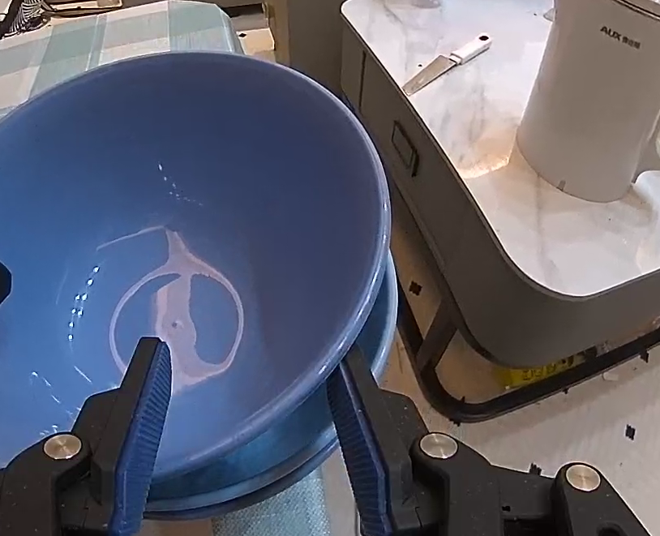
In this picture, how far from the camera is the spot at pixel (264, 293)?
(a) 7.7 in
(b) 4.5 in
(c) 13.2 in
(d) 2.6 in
a
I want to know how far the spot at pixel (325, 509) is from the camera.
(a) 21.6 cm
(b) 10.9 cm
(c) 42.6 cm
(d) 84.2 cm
a
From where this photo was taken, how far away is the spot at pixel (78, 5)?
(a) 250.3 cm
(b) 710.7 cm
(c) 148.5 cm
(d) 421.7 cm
c
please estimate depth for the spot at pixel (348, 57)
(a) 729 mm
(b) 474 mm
a
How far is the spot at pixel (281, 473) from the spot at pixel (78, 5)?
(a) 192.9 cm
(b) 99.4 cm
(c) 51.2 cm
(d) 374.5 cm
a
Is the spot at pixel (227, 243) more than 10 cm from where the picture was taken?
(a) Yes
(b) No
a
